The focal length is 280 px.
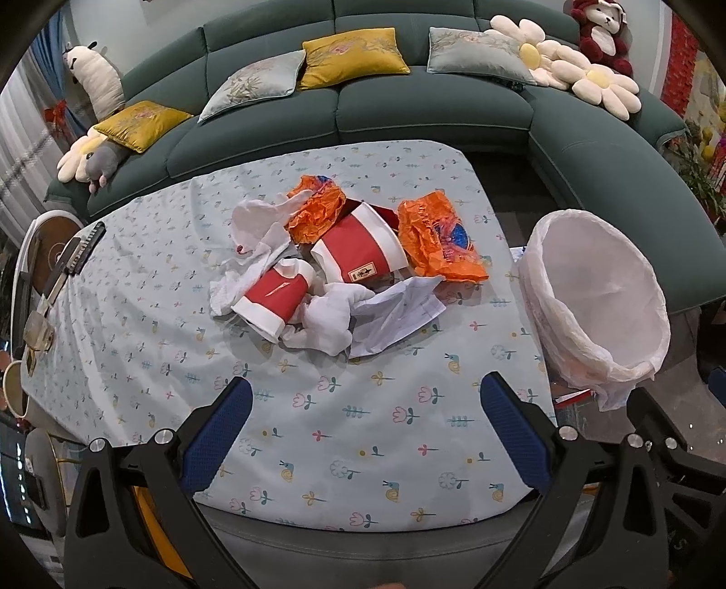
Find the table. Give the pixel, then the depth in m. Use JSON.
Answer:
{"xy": [136, 345], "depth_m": 0.308}

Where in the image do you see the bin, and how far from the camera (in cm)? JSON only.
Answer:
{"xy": [595, 290], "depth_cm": 36.8}

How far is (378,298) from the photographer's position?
25.6cm

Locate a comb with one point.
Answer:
(84, 249)

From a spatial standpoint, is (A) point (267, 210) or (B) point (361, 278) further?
(A) point (267, 210)

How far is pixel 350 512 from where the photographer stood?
0.632 feet

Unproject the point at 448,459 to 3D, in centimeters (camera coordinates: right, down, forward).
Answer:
(7.5, 14.8, 21.0)

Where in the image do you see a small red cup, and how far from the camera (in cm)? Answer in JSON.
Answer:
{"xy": [272, 301], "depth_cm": 26.5}

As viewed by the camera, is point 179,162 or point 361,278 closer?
point 361,278

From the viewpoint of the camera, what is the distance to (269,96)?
81.2cm

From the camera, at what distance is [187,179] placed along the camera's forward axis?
2.853 ft

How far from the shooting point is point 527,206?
958mm

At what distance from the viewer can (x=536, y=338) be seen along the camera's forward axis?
25.5cm

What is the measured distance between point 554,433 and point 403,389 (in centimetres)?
19.4

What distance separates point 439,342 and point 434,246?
0.358 ft

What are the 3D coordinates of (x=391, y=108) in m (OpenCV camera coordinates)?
(0.088, -0.602, 0.754)

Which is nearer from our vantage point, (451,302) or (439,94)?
(451,302)

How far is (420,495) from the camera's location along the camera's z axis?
0.641 feet

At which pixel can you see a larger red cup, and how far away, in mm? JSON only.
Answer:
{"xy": [359, 254], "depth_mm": 290}

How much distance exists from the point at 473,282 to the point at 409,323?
8.2 centimetres

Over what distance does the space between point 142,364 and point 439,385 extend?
0.383 meters

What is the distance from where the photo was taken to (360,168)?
443mm
